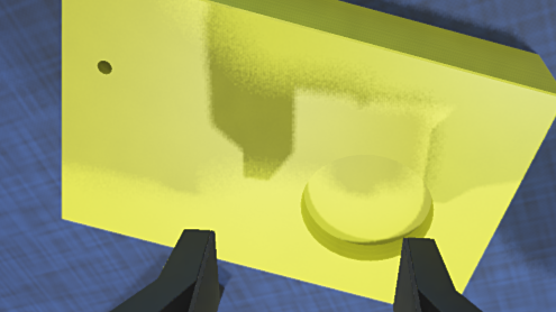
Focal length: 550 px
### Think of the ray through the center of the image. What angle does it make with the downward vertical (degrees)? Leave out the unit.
34

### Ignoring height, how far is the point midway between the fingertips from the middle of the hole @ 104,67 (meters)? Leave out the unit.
0.07

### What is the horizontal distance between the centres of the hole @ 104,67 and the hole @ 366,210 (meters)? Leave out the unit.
0.09

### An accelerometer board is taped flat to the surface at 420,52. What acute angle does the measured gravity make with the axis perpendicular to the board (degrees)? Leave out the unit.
89

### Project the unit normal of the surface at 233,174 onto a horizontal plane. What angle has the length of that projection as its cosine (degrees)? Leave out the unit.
90

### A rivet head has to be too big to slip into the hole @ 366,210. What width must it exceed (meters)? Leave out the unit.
0.04

